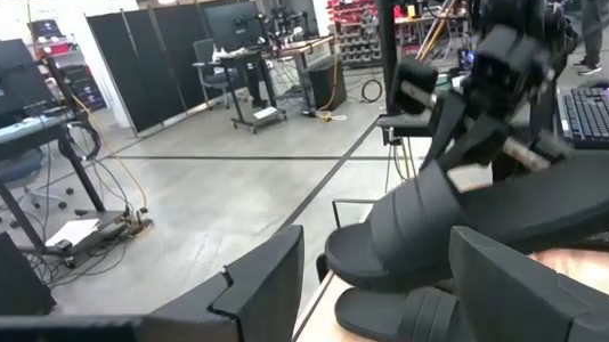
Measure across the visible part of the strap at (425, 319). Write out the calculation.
True span ≈ 6.5 cm
Edge pixels: (403, 313), (448, 325)
Span in pixels = √((448 - 403)² + (325 - 313)²) = 47 px
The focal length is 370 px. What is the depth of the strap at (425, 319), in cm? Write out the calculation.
Distance from the camera = focal length × true span / span in pixels = 370 × 6.5 / 47 = 51.2 cm
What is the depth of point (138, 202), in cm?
337.1
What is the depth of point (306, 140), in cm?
408.5
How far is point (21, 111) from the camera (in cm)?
249.8
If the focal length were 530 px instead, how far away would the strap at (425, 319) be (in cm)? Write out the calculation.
Distance from the camera = focal length × true span / span in pixels = 530 × 6.5 / 47 = 73.3 cm
